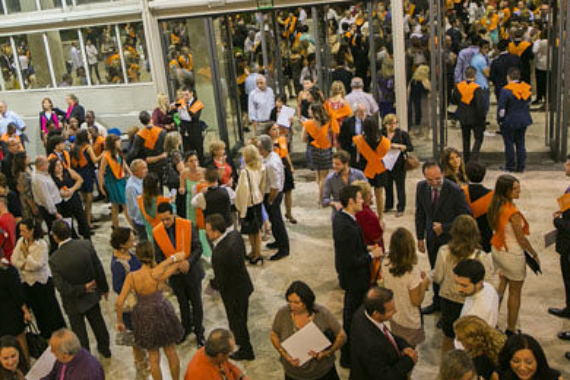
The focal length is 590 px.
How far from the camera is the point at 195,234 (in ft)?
20.9

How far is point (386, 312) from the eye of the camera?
4.46 metres

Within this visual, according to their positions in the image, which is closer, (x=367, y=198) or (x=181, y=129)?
(x=367, y=198)

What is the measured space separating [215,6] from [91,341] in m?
7.64

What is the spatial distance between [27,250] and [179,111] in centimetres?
533

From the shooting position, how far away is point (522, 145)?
1060cm

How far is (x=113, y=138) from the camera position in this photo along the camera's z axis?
29.5ft

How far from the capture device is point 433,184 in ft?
21.2

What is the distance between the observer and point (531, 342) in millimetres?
3975

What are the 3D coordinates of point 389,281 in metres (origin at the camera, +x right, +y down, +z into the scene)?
(0.83, 0.75, 5.33)

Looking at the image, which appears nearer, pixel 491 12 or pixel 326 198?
pixel 326 198

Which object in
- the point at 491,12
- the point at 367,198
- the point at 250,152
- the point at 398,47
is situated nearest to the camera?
the point at 367,198

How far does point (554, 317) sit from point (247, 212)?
3.57 m

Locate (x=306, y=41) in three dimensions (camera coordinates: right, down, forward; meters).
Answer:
(0.46, -3.80, 15.12)

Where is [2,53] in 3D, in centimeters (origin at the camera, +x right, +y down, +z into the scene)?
(-749, -361, 1443)

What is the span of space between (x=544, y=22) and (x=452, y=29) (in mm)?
2483

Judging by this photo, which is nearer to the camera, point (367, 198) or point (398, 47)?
point (367, 198)

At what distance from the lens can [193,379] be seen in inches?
165

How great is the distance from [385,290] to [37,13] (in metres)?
12.5

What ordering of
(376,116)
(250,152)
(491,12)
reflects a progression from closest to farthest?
(250,152) < (376,116) < (491,12)

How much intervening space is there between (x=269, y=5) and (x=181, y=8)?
1.95 m

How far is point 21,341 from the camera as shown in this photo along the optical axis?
5.86m

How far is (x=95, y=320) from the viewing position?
620 centimetres
